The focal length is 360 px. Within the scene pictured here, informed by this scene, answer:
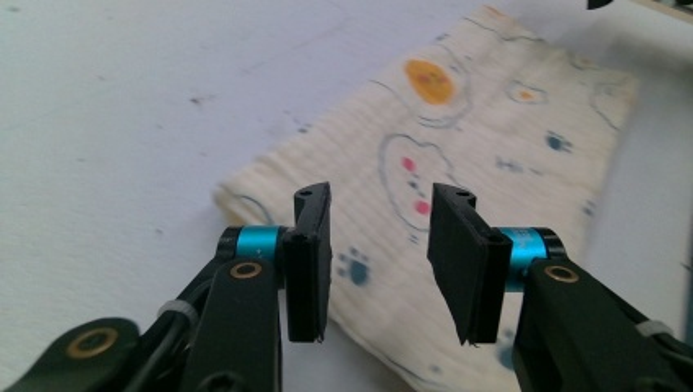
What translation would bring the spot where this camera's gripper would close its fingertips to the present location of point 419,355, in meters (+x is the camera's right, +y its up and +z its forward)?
(0.018, -0.053, 0.020)

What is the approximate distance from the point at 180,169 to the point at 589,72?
324 millimetres

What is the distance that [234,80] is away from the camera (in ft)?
0.725

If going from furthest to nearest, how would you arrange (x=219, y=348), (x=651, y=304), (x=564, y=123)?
1. (x=564, y=123)
2. (x=651, y=304)
3. (x=219, y=348)

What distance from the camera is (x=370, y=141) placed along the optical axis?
20.3cm

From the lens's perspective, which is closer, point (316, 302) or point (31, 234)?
point (316, 302)

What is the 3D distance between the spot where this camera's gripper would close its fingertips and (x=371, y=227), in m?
0.053

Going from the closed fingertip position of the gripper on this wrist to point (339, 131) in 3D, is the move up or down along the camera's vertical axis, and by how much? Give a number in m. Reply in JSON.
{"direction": "up", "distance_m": 0.044}

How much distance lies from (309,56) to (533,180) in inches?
6.59

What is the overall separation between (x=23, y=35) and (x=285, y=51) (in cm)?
16.0

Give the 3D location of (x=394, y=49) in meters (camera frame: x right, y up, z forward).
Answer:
(0.037, 0.113, 0.274)

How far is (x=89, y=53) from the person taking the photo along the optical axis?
218 millimetres

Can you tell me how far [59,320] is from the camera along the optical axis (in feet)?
0.403

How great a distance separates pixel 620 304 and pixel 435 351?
0.083 m

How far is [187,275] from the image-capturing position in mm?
140

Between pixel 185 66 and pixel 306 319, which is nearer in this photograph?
pixel 306 319

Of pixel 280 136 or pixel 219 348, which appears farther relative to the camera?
pixel 280 136

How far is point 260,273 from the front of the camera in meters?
0.069

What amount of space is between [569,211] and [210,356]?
20.0cm

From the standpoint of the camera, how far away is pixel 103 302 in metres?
0.129

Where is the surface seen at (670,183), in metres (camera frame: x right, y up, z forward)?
(0.203, 0.008, 0.220)

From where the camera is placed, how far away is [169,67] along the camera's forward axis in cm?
22.0

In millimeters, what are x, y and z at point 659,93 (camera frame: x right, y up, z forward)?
(257, 84, 290)

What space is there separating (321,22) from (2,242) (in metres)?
0.243

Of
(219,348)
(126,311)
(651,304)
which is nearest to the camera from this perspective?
(219,348)

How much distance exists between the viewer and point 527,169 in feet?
0.682

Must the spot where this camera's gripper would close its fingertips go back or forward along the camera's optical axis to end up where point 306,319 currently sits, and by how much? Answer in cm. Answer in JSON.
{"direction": "back", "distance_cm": 3.8}
